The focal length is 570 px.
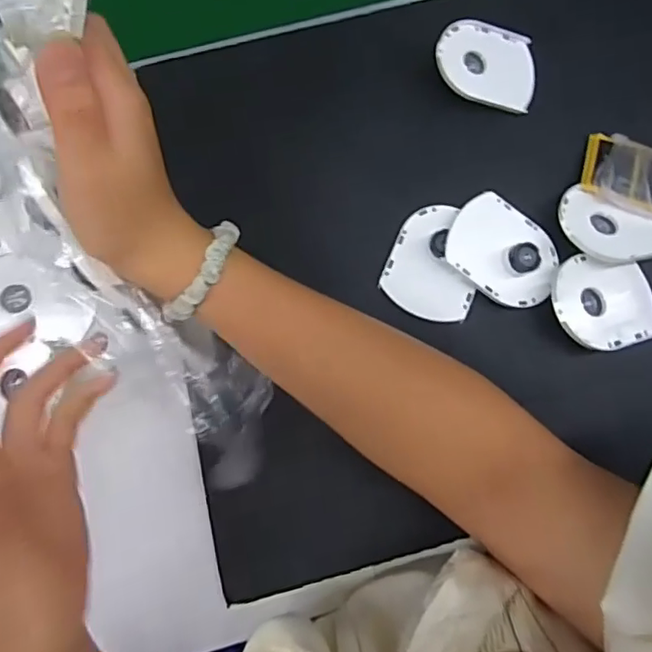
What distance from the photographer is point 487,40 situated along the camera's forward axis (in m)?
0.38

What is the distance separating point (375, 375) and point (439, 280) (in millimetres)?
110

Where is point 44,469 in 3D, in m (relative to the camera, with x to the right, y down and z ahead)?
(-0.122, 0.059, 0.272)

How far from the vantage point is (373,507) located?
0.49 m

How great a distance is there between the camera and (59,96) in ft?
0.65

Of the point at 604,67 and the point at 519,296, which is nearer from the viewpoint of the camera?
the point at 519,296

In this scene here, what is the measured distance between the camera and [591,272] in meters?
0.36

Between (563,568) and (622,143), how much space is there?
0.885ft

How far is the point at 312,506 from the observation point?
0.49 metres

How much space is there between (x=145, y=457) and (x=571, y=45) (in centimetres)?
44.4

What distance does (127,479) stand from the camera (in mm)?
380

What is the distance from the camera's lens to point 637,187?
36.1cm

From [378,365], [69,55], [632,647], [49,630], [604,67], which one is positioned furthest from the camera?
[604,67]

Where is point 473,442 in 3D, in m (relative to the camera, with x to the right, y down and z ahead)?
(0.073, 0.054, 0.295)

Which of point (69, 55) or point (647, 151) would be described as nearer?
point (69, 55)

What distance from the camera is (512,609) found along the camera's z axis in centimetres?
27.7

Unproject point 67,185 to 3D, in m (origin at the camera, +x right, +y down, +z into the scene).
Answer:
(-0.101, -0.056, 0.221)

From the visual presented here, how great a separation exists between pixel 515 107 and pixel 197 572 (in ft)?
1.21

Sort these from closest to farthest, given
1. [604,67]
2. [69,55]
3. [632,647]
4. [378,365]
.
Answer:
[69,55]
[632,647]
[378,365]
[604,67]

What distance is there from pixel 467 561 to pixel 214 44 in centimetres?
38.2

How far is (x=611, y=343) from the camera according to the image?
1.164 ft

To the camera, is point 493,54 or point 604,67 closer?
point 493,54

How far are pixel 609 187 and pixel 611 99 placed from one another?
131mm
